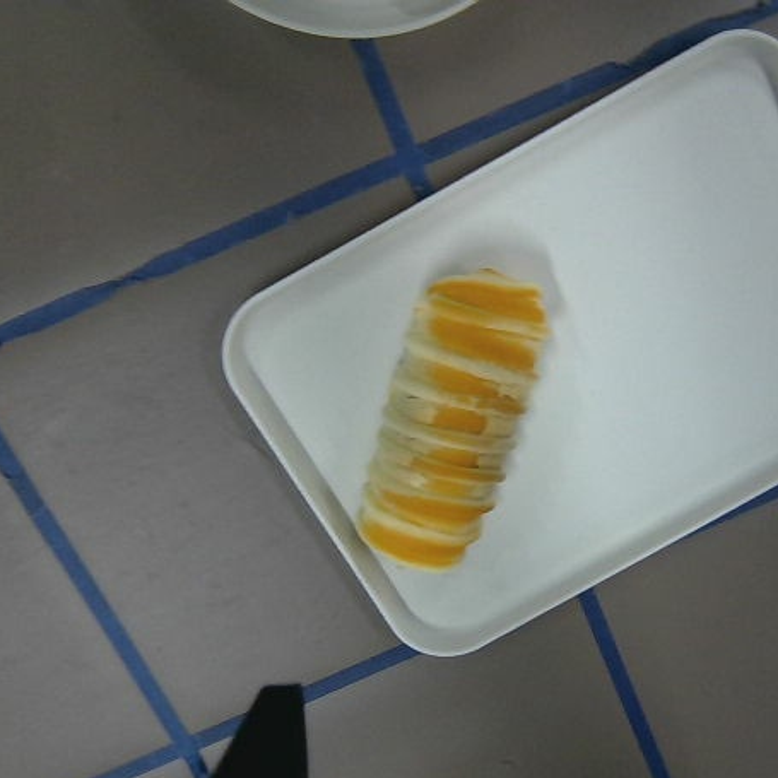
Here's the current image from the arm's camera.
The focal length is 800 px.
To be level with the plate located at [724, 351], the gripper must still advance 0.26 metres.
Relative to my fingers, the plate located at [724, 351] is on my right.
